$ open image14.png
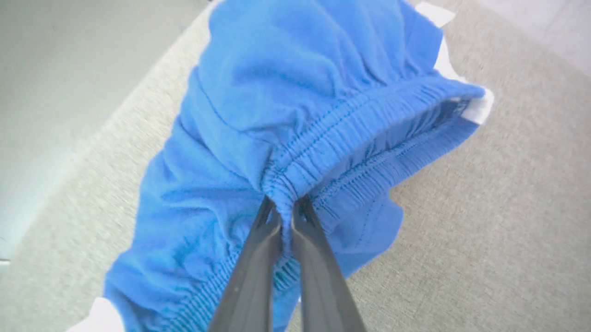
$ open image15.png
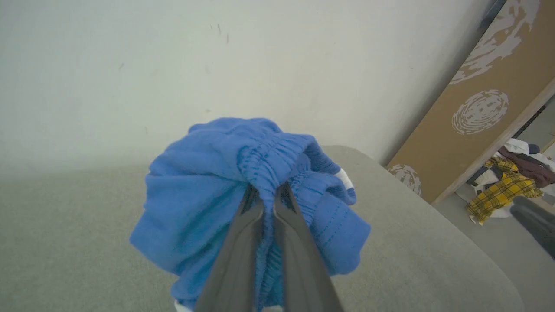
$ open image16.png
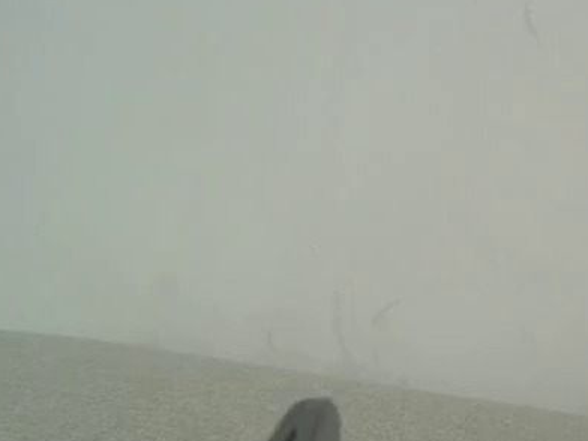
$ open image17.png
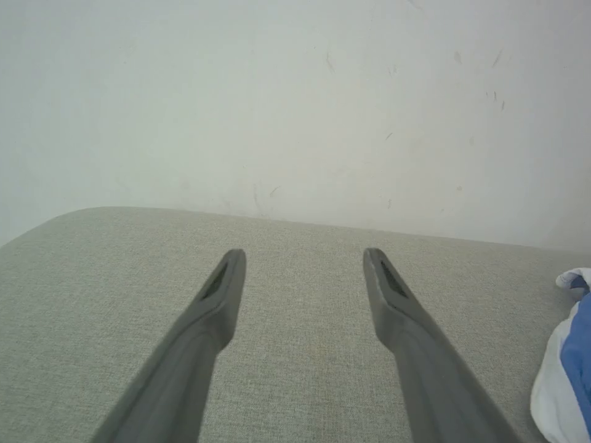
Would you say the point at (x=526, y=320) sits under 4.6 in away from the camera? no
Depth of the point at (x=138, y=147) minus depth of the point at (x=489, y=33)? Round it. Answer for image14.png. -2 in
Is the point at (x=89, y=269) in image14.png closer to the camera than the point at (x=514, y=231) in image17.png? yes
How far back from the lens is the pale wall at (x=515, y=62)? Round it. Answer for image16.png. 21 in
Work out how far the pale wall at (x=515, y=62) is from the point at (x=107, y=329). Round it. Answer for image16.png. 17 in
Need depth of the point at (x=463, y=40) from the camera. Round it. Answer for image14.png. 8 in
